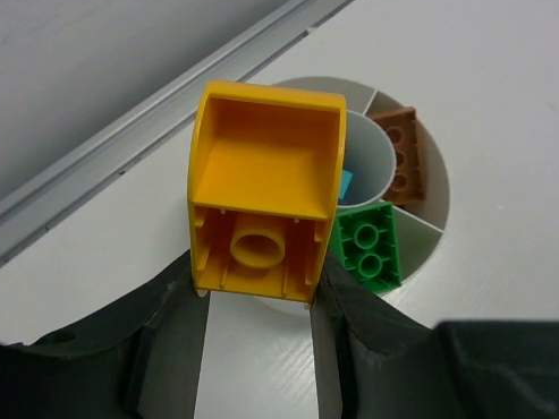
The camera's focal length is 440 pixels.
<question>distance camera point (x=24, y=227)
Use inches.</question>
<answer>roughly 13.5 in</answer>
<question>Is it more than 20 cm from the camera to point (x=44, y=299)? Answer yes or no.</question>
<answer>yes</answer>
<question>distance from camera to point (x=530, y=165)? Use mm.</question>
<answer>roughly 391 mm</answer>
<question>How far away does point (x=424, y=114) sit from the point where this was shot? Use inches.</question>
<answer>roughly 15.8 in</answer>
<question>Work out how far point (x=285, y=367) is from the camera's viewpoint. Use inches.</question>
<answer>roughly 12.1 in</answer>
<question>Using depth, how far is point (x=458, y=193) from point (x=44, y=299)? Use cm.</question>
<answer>roughly 33.3 cm</answer>
